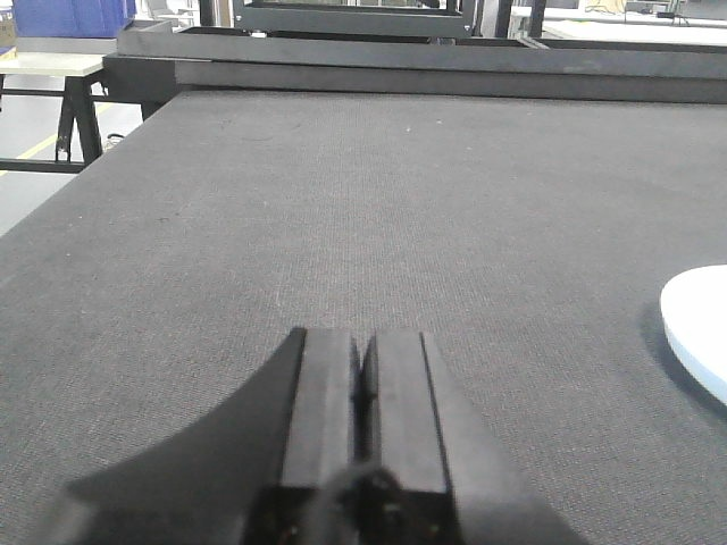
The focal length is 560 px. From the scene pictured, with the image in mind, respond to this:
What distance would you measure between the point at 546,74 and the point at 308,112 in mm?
407

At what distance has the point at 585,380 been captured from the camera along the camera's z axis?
31.0cm

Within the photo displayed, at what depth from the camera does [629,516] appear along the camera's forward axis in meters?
0.234

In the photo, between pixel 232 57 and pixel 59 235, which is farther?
pixel 232 57

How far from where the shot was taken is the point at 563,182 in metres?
0.600

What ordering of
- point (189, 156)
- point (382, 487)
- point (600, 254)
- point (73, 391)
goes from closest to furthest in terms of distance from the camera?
1. point (382, 487)
2. point (73, 391)
3. point (600, 254)
4. point (189, 156)

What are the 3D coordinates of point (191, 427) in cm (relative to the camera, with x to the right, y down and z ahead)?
(-2.3, 2.6, 8.1)

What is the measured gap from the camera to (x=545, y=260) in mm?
441

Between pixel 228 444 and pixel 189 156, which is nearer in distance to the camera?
pixel 228 444

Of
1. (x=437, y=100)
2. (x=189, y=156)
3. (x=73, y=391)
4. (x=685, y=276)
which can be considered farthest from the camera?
(x=437, y=100)

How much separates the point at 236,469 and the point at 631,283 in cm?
41.0

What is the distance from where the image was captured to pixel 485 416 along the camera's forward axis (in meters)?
0.284

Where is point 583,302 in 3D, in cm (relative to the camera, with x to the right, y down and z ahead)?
(15.9, 3.8, 38.5)

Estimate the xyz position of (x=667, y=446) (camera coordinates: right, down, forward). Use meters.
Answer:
(0.151, 0.095, 0.270)

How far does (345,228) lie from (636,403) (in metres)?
0.261

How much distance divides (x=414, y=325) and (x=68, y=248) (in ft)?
0.903

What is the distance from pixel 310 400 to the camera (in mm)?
87

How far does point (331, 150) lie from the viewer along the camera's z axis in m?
0.676

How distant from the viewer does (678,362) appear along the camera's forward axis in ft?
1.080

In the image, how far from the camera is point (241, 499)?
6.0 cm

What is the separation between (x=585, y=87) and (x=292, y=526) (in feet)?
3.269

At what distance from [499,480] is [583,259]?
0.409m

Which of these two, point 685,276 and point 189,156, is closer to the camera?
point 685,276
